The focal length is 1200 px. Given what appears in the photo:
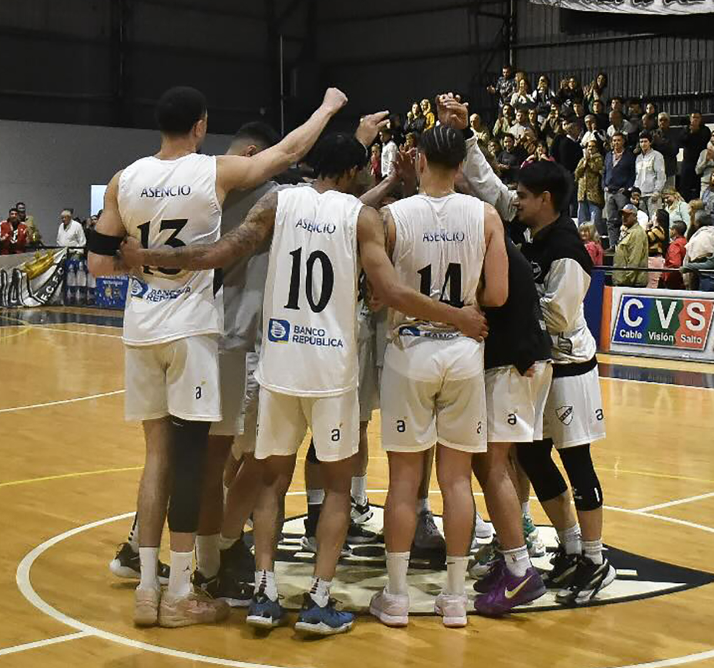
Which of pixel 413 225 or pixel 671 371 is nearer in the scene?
pixel 413 225

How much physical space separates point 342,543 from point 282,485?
39 cm

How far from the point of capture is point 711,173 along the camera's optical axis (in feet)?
59.1

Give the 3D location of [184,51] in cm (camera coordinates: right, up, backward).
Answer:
(-446, 730, -3111)

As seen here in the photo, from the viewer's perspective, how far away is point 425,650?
5121 millimetres

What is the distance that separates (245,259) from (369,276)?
0.78 meters

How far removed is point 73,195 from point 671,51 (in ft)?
49.1

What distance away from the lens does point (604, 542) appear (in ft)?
22.9

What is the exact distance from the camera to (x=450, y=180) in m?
5.54

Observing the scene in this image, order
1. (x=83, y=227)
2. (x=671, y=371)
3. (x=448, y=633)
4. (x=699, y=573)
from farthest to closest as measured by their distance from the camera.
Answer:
(x=83, y=227)
(x=671, y=371)
(x=699, y=573)
(x=448, y=633)

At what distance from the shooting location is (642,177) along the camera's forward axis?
62.4ft

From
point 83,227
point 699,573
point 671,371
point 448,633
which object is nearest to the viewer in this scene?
point 448,633

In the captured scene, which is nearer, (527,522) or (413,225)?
(413,225)

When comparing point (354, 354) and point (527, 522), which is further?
point (527, 522)

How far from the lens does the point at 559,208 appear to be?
6.00 m

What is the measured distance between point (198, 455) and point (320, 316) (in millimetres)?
860

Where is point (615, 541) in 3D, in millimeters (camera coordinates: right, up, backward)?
(1509, -1211, -7016)

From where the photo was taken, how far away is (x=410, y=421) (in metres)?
5.50

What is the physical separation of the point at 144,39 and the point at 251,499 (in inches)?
1040

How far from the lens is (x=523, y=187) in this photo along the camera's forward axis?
596 cm

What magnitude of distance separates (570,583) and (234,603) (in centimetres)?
168

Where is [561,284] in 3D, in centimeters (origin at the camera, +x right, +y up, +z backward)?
(101, 25, -591)

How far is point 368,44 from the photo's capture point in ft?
103
